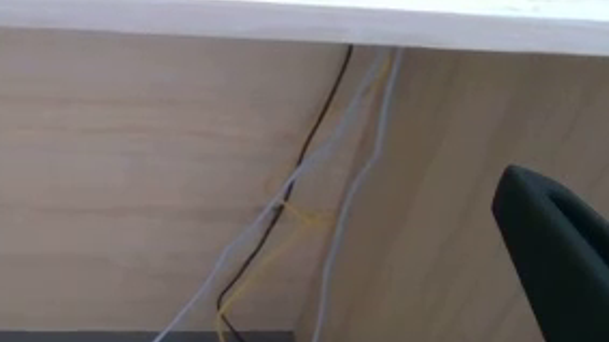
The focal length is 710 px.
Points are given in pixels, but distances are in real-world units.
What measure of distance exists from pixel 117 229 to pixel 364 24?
837 millimetres

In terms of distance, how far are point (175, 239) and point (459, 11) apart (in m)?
0.852

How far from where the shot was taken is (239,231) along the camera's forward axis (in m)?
1.112

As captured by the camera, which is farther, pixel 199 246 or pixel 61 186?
pixel 199 246

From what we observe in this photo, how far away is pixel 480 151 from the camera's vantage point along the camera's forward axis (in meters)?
0.735

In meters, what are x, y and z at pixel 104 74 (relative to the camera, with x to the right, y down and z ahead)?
(-0.248, -0.121, 0.879)

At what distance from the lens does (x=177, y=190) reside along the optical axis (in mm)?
1031

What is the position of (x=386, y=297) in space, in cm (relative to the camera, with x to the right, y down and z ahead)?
(9.9, 15.9, 92.5)

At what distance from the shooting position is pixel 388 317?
3.004 feet

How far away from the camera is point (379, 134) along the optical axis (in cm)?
88.8

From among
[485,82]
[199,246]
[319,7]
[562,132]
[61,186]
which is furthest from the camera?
[199,246]

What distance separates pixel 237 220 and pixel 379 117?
0.281 m

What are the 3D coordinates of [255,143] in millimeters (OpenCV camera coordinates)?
(-69, -38, 994)

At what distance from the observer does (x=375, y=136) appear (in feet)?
3.114

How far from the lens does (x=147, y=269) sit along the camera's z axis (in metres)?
1.139

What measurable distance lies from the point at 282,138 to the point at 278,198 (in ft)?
0.363

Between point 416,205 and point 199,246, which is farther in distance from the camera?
point 199,246

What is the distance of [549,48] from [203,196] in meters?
0.771

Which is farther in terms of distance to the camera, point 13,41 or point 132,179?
point 132,179

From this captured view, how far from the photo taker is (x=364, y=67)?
926 millimetres

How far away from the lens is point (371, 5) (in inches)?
11.64

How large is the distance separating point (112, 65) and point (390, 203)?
0.381 meters

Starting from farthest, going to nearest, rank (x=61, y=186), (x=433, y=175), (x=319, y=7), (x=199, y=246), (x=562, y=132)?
(x=199, y=246)
(x=61, y=186)
(x=433, y=175)
(x=562, y=132)
(x=319, y=7)
